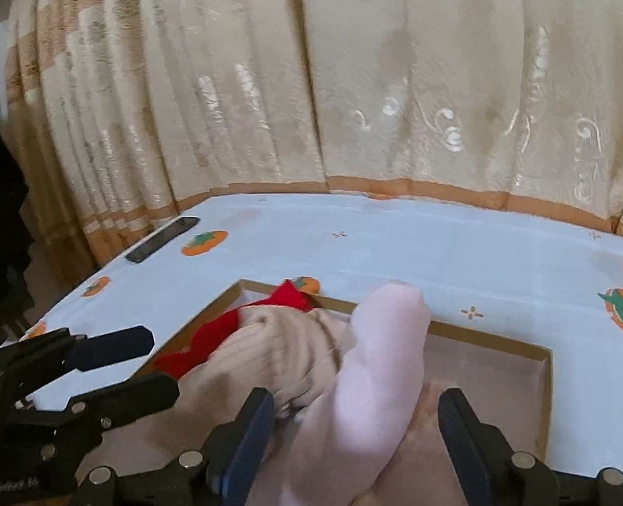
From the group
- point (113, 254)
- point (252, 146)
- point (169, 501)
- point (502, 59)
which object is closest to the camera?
point (169, 501)

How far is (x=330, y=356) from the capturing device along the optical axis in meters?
0.19

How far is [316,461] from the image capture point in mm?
127

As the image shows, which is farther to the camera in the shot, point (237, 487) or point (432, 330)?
point (432, 330)

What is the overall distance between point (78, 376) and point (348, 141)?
1.719 ft

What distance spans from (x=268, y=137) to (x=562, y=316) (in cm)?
56.0

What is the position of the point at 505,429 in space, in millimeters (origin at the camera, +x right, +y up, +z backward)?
(125, -112, -165)

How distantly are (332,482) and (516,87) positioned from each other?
1.614 feet

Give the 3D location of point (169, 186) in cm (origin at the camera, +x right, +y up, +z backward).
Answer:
(-37.1, 18.3, -80.1)

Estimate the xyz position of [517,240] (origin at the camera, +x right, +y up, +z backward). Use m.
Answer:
(0.265, 0.026, -0.371)

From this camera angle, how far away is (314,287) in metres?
0.36

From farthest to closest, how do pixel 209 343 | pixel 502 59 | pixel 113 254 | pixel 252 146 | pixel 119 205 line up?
pixel 113 254 > pixel 119 205 > pixel 252 146 > pixel 502 59 > pixel 209 343

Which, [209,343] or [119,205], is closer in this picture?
[209,343]

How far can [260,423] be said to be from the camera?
0.315 feet

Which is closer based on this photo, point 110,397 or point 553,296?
point 110,397

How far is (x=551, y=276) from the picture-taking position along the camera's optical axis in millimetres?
294

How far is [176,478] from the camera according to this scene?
6.3 cm

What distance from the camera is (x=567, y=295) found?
26.3cm

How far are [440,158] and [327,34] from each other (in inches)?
10.51

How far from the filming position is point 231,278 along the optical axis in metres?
0.42

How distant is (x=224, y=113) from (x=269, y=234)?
30.3 cm

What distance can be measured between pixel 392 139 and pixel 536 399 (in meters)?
0.43

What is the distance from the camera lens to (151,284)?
456 mm
